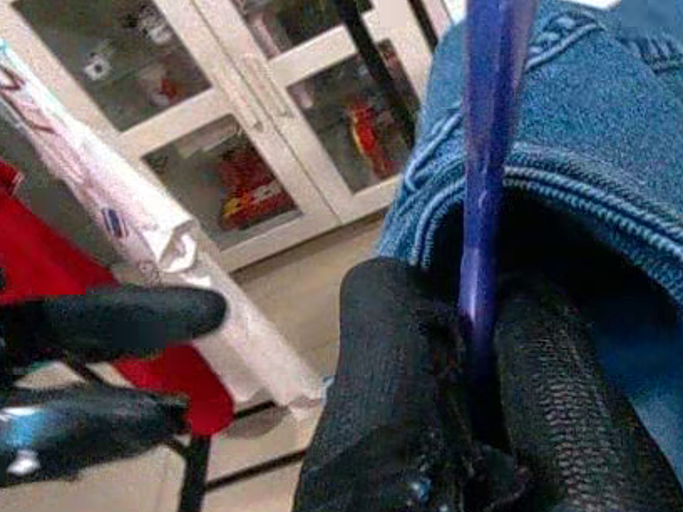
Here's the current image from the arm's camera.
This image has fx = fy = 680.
- How far back from the lens is the surface at (x=456, y=330)?
[1] 12.5 cm
[2] 2.6 cm
[3] 7.4 cm
[4] 4.4 cm
- 3
- Looking at this photo, is the surface at (x=563, y=29) farther from the camera than the surface at (x=2, y=79)?
[1] Yes
[2] No
- 2
- How far away does the dark clothes rack at (x=347, y=9) sit from the point where this was shot?
[1] 38.3 cm
[2] 81.1 cm
[3] 18.1 cm
- 2
- Work out which of the surface at (x=30, y=357) and the surface at (x=267, y=71) is closer to the camera.
[1] the surface at (x=267, y=71)
[2] the surface at (x=30, y=357)
- 2
- Could you tell me how far apart the surface at (x=456, y=330) and the dark clothes rack at (x=347, y=9) really are?
[1] 56.8 cm
[2] 79.8 cm
- 2
- farther from camera: the surface at (x=206, y=84) or the surface at (x=139, y=348)?
[1] the surface at (x=206, y=84)
[2] the surface at (x=139, y=348)
- 1
- How far is it from the surface at (x=2, y=79) over to the surface at (x=139, y=348)?
[1] 154.3 cm
[2] 75.4 cm
[3] 315.9 cm
- 2
- Please give distance of the surface at (x=563, y=29) from the surface at (x=267, y=71).
[1] 75.8 cm
[2] 124.3 cm
- 2
